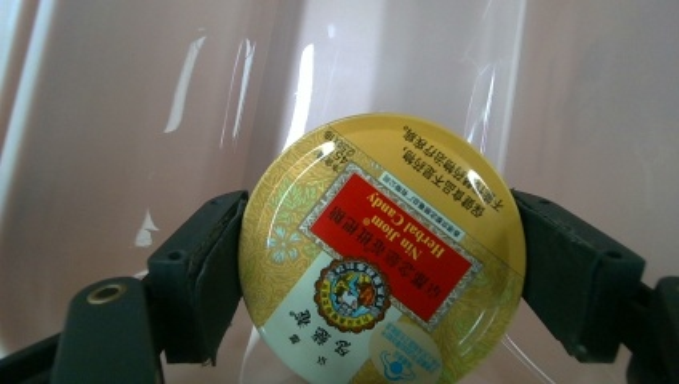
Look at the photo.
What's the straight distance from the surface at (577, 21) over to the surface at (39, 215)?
That's roughly 34.2 centimeters.

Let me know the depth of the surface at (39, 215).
It's roughly 20.3 centimeters from the lens.

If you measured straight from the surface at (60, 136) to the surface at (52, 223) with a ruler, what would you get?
Around 5.2 centimeters, point to point.

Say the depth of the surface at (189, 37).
About 21.5 centimeters from the camera.

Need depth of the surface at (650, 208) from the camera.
Around 20.2 centimeters.

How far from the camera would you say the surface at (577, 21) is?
21.0 centimeters.

